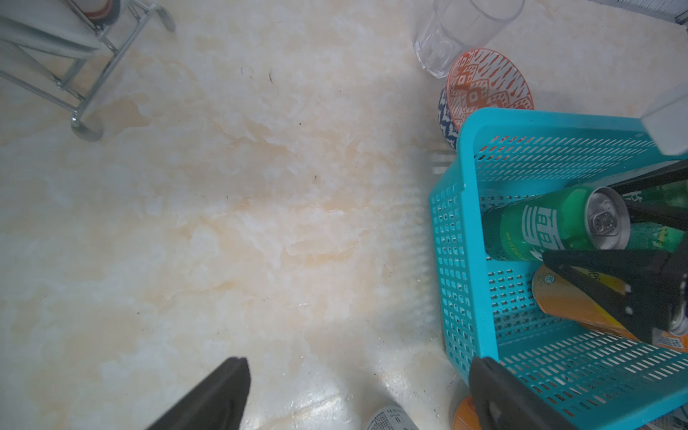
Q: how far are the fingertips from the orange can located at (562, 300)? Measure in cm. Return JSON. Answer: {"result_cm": 30.1}
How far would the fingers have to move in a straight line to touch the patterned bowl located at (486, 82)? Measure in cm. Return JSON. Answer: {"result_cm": 30.9}
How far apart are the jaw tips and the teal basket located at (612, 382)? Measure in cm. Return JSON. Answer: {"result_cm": 32.1}
